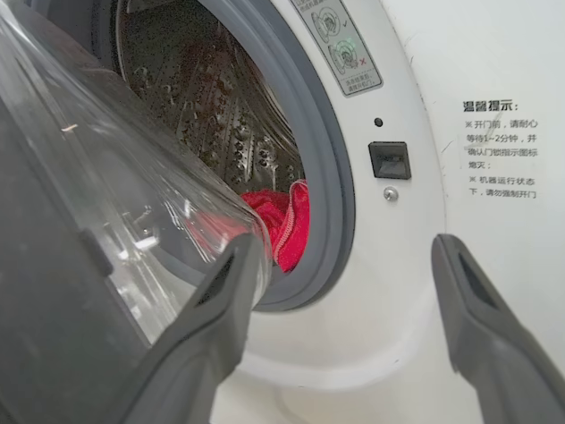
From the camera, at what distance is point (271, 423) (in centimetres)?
51.5

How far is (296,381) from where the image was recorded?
0.43 metres

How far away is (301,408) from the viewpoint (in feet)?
1.46

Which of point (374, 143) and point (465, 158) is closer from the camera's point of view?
point (465, 158)

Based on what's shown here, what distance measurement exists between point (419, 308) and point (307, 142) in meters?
0.13

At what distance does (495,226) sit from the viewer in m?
0.20

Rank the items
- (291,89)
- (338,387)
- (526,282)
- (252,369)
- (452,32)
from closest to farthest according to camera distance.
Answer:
(452,32), (526,282), (291,89), (338,387), (252,369)

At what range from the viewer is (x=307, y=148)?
0.27 metres

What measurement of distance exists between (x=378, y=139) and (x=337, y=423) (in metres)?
0.30

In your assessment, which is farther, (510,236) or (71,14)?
(71,14)

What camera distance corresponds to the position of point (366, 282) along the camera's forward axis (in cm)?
31.0

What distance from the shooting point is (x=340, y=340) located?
367 mm

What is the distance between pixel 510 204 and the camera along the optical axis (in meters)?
0.19

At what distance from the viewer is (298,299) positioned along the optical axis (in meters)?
0.37

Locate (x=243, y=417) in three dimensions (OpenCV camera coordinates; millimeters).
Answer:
(-48, 258, 560)

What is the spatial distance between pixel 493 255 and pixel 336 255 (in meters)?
0.12

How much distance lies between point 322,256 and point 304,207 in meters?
0.09

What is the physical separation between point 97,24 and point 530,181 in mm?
408

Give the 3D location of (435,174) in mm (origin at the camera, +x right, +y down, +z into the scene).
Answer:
(80, -20, 221)

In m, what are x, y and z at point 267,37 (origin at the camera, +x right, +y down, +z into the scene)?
(-0.008, -0.097, 0.243)

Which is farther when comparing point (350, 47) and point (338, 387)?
point (338, 387)

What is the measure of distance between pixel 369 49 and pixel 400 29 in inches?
1.35

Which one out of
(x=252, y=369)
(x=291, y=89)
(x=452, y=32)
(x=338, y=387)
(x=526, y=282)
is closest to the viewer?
(x=452, y=32)
